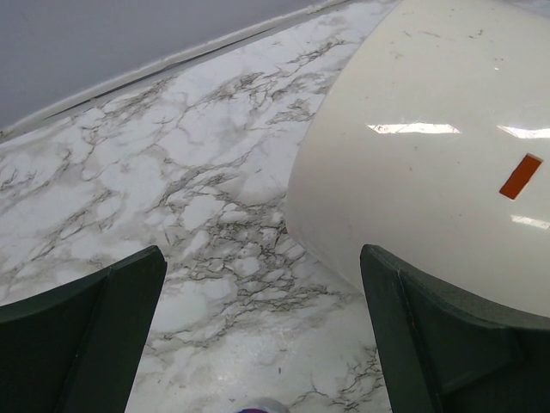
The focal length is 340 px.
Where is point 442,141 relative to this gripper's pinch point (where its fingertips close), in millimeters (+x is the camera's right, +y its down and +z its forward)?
(91, -54, 21)

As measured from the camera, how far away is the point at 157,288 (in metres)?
0.144

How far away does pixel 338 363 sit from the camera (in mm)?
345

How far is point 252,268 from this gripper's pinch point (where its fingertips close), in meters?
0.250

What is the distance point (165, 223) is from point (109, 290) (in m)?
0.336

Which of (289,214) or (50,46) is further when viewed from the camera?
(50,46)

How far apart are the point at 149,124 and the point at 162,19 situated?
16.5cm

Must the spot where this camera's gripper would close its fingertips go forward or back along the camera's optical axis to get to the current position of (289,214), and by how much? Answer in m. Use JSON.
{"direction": "forward", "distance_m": 0.104}

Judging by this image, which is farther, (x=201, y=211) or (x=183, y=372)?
(x=201, y=211)

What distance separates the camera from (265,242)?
15.98 inches

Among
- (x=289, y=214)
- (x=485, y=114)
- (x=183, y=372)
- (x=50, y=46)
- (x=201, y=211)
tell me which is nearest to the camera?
(x=485, y=114)

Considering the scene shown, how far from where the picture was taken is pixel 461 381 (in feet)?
0.224

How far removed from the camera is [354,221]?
20.8 cm

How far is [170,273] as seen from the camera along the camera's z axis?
39.8 centimetres

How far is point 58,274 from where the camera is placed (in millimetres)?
408

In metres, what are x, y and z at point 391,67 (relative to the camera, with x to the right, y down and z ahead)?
(0.062, -0.079, 0.185)

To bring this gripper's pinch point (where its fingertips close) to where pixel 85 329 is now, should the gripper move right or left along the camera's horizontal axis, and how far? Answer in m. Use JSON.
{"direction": "left", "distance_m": 0.045}

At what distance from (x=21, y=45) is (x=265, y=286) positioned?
0.466m

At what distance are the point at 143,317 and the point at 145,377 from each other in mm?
276

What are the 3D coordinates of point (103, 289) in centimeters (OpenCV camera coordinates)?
(-5.2, 2.3, 9.9)

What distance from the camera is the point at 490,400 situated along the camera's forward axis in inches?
2.49

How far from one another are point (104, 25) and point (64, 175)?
0.225m

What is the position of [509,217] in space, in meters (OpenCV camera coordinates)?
(0.109, 0.003, 0.158)

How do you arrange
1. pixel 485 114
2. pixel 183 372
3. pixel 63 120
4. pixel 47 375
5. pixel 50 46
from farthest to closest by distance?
pixel 63 120, pixel 50 46, pixel 183 372, pixel 485 114, pixel 47 375

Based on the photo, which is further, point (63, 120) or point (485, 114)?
point (63, 120)

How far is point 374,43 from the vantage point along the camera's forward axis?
0.627ft

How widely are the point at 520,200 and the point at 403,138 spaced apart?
0.202ft
